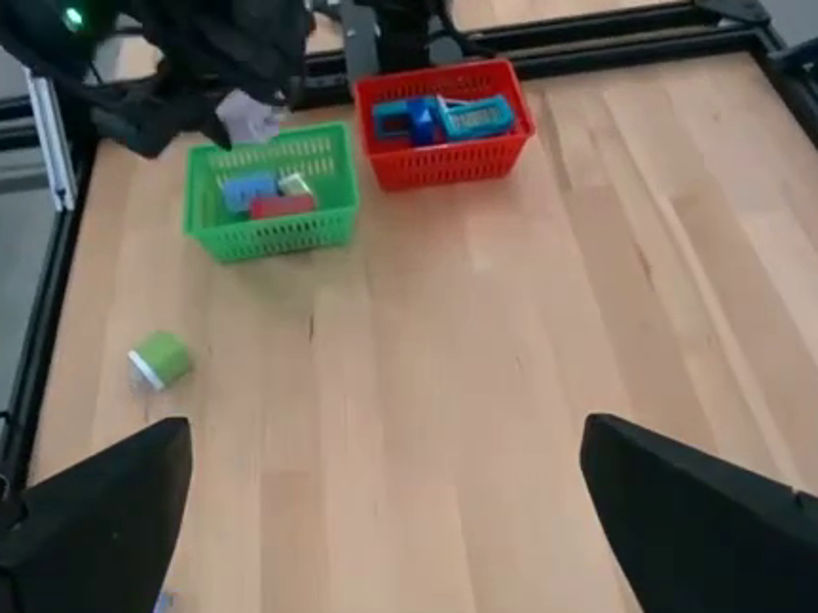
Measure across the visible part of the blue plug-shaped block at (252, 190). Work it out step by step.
Actual size ≈ 4.8 cm
Endpoints: (224, 198), (276, 185)
Size in pixels = √((276 − 224)² + (198 − 185)²) = 54 px
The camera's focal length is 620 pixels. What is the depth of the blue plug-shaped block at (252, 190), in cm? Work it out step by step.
Distance from the camera = focal length × actual size / size in pixels = 620 × 4.8 / 54 = 55.1 cm
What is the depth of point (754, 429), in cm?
44.0
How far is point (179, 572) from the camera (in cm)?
43.4
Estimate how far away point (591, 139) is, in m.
0.606
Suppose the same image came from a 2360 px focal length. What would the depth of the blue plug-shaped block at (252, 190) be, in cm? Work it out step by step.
Distance from the camera = focal length × actual size / size in pixels = 2360 × 4.8 / 54 = 209.8 cm
